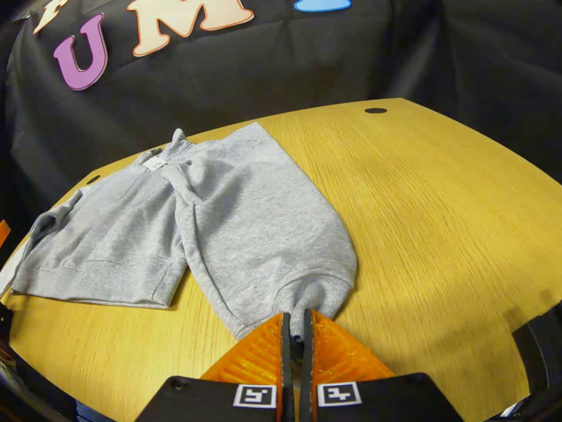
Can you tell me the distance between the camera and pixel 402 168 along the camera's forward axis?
11.08 inches

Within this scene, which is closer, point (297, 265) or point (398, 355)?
point (398, 355)

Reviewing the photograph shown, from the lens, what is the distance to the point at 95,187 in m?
0.503

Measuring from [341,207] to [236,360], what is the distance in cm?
19.3

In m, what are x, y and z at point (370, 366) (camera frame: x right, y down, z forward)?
(0.036, 0.075, 0.080)

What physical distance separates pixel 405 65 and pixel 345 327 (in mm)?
768

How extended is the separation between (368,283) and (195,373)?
0.146 meters

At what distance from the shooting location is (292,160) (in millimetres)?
342

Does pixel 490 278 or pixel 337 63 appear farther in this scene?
pixel 337 63

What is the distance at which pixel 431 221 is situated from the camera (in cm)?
19.8

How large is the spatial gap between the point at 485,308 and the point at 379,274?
0.296 feet

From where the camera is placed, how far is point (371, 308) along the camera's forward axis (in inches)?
5.85

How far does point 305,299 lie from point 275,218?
0.114m

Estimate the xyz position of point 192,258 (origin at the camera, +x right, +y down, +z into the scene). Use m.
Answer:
(-0.083, 0.050, 0.219)

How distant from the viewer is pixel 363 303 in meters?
0.153

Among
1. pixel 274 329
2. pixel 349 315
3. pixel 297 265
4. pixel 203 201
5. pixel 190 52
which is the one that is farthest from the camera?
pixel 190 52

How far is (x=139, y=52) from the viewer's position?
0.504 m

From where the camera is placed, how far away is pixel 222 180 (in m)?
0.331

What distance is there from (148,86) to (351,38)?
620 millimetres

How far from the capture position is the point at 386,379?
0.199 feet

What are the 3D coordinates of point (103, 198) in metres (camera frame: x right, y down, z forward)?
(-0.369, -0.028, 0.417)

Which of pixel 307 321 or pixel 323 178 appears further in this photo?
pixel 323 178

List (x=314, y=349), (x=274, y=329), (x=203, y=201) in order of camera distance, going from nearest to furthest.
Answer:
(x=314, y=349)
(x=274, y=329)
(x=203, y=201)
